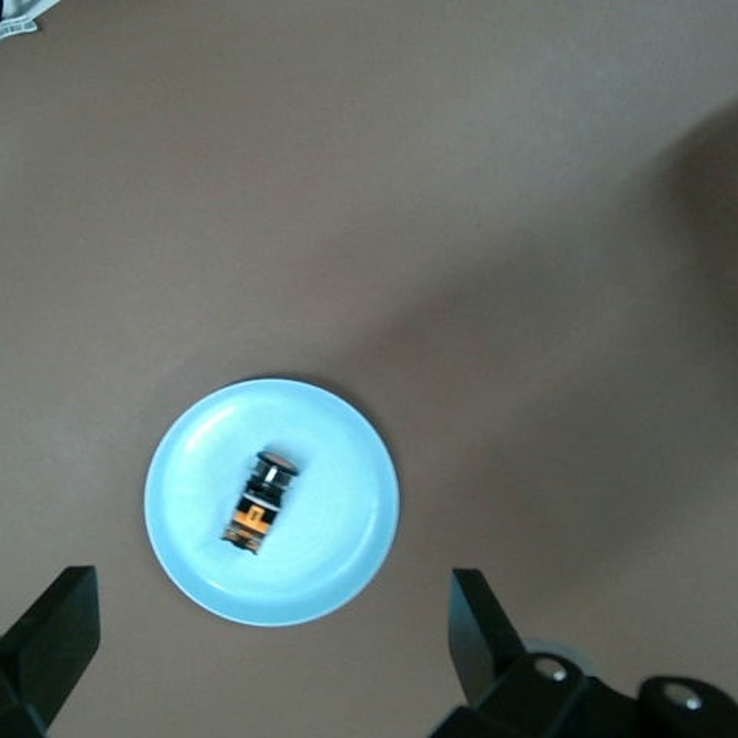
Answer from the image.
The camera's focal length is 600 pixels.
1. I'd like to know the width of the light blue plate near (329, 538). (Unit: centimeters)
Close to 18.5cm.
